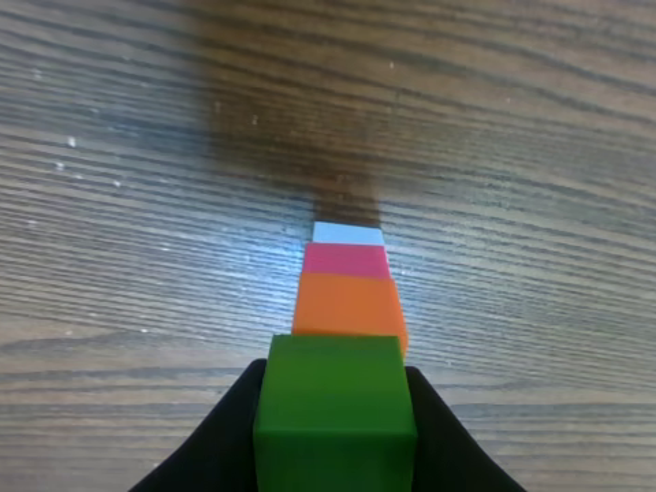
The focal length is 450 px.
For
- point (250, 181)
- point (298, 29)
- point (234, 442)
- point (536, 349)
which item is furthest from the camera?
point (536, 349)

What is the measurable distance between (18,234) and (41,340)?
5.1cm

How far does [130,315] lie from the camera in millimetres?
188

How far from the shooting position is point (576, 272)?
0.18 m

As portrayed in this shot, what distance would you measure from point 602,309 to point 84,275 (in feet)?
0.70

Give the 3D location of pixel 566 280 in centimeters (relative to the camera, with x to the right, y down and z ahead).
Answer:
(9.7, 1.4, 17.9)

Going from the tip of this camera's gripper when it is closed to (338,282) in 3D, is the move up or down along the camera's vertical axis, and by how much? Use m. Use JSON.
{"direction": "up", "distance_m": 0.021}

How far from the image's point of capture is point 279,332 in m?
0.19

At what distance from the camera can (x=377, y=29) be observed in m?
0.14

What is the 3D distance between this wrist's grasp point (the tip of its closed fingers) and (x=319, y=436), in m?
0.03

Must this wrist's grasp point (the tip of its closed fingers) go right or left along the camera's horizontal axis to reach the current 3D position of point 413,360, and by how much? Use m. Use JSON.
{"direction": "right", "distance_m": 0.036}

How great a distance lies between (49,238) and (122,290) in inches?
1.31

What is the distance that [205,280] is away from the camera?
0.594 feet

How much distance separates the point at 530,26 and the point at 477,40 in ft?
0.06

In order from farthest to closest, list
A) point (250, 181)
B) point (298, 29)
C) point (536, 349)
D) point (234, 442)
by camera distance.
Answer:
1. point (536, 349)
2. point (250, 181)
3. point (298, 29)
4. point (234, 442)

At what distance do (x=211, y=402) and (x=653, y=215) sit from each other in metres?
0.20

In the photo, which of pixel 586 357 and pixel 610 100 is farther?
pixel 586 357

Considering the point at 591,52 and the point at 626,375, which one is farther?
the point at 626,375

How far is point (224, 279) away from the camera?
181 millimetres

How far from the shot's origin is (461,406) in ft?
0.68

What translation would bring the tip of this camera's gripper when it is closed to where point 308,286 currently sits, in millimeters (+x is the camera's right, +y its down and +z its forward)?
(-7, -20, 16)

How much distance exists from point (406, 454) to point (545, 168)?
126mm

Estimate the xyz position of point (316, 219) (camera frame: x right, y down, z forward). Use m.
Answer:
(-0.004, -0.010, 0.169)

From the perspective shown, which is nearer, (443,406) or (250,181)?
(443,406)

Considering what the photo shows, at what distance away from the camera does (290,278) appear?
0.18 meters

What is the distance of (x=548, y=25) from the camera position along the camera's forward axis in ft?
0.46

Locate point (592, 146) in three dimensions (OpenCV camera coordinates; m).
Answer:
(0.094, -0.035, 0.156)
